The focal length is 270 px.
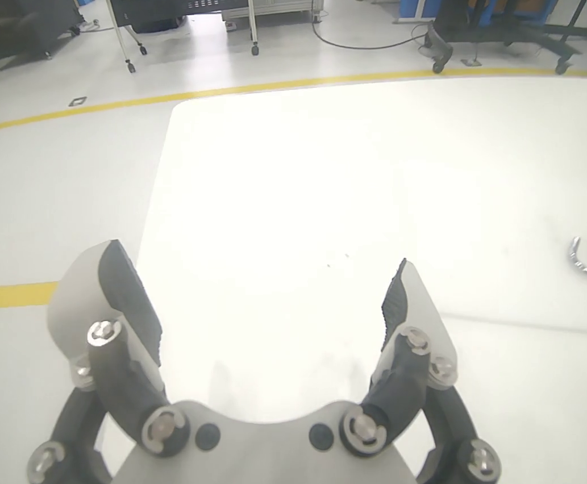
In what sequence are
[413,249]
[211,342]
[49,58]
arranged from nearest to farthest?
[211,342]
[413,249]
[49,58]

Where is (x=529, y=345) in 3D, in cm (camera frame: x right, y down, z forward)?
(20.4, 8.9, 23.6)

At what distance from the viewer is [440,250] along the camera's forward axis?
11.49 inches

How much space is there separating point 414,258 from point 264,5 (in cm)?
334.1

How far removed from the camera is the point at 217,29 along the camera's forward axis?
2824 millimetres

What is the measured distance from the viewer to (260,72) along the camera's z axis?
2.12 m

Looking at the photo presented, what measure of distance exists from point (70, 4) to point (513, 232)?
4.96m

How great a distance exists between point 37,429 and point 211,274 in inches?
44.40

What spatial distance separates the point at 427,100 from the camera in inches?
18.04

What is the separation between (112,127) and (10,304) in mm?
1305

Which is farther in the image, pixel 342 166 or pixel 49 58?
pixel 49 58

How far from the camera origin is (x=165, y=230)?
12.39 inches

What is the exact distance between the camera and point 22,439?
30.05 inches

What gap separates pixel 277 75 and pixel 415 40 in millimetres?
1329

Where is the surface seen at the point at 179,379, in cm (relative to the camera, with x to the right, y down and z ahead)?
(-9.9, 11.9, 22.2)

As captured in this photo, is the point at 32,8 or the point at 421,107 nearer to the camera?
the point at 421,107

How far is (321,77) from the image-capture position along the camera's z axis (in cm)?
203.2

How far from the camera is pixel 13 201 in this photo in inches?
54.09

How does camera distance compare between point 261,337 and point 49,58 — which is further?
point 49,58

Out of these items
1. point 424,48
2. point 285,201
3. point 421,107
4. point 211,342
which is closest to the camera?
point 211,342

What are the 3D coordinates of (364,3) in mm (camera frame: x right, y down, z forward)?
(841, -2813, 3199)

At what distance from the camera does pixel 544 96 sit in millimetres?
475

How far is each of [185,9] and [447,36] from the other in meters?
2.07
